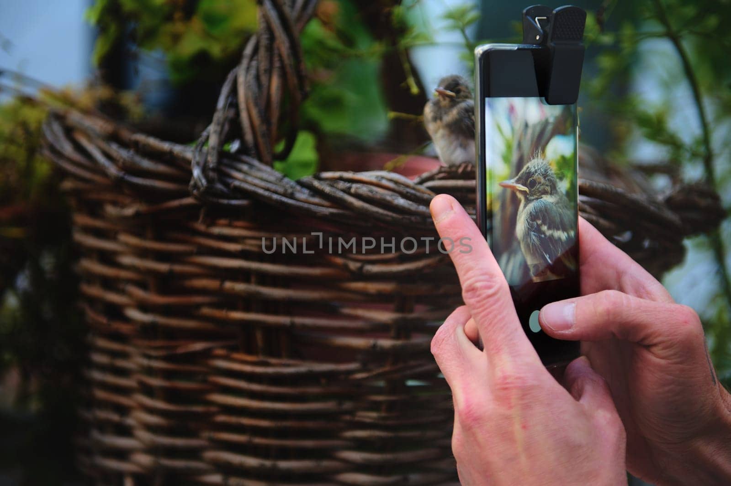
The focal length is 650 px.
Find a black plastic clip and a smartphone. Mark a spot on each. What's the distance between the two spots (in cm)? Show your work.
Black plastic clip: at (556, 50), depth ≈ 28.3 cm
Smartphone: at (528, 186), depth ≈ 29.3 cm
Offset in the image plane ≈ 6.0 cm
Depth offset = 29.3 - 28.3 = 1.0 cm
Straight-line distance = √(offset in the image plane² + depth offset²) = √(6.0² + 1.0²) = 6.1 cm
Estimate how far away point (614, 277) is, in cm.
33.6
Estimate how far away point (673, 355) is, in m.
0.30
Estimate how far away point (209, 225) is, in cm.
36.8
